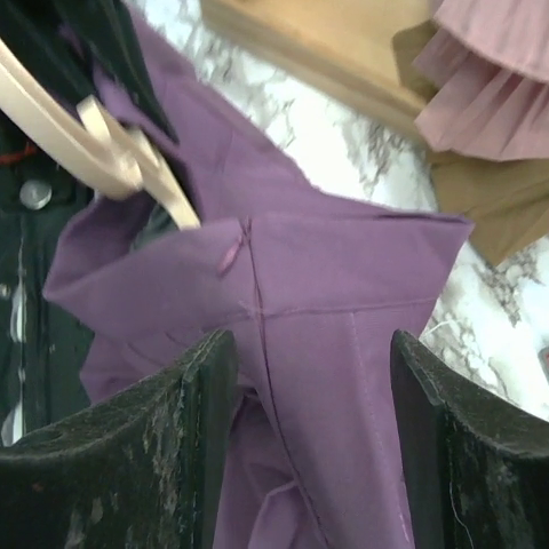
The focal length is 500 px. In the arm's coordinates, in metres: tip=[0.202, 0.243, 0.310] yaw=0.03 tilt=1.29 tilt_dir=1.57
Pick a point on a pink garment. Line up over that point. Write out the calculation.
Pink garment: pixel (517, 57)
Where the gripper would land: (304, 375)
Error right in the picture ≈ 0.114 m
Error up in the picture ≈ 0.180 m
Picture right, in the arm's axes = (cos(yaw), sin(yaw)) = (cos(0.03), sin(0.03)) = (1.000, 0.030)
Picture up, in the arm's axes = (-sin(yaw), cos(yaw)) = (-0.030, 1.000)
Move = error right · picture right + error up · picture up = 0.114 · (1.000, 0.030) + 0.180 · (-0.030, 1.000) = (0.109, 0.183) m
Target = tip + move = (0.202, 0.243) + (0.109, 0.183) = (0.311, 0.426) m
Length of the move = √(0.109² + 0.183²) = 0.213 m
Already lined up (within 0.02 m)? 0.213 ≥ 0.02, so no
